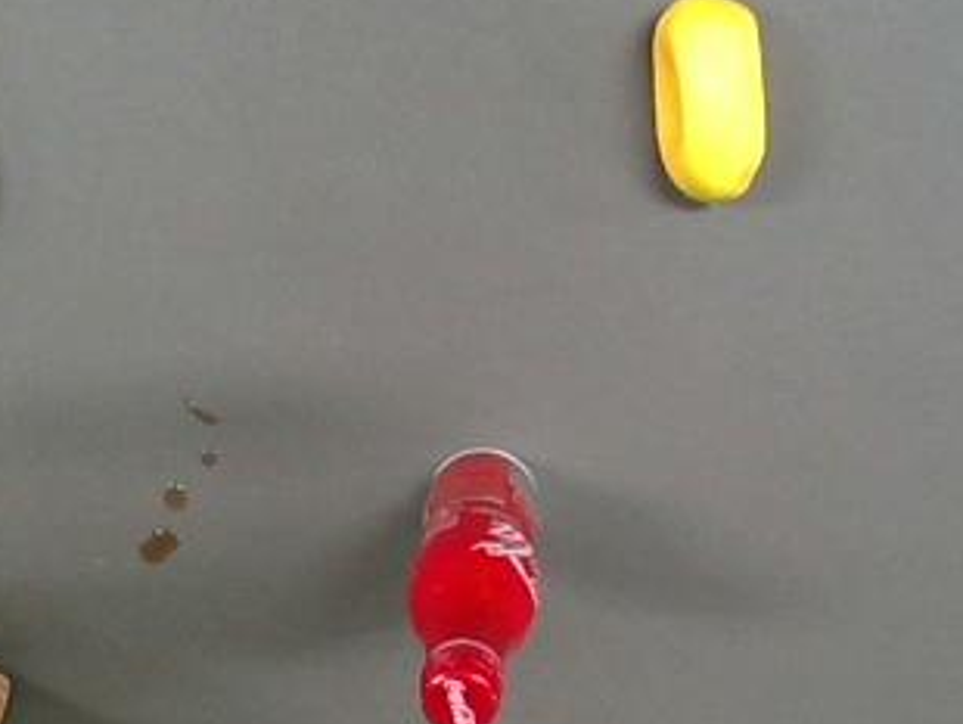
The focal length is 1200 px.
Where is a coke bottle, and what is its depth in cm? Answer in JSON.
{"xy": [473, 591], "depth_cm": 44.7}
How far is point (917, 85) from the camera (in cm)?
51.3
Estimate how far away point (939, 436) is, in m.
0.569
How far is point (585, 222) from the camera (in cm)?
53.2
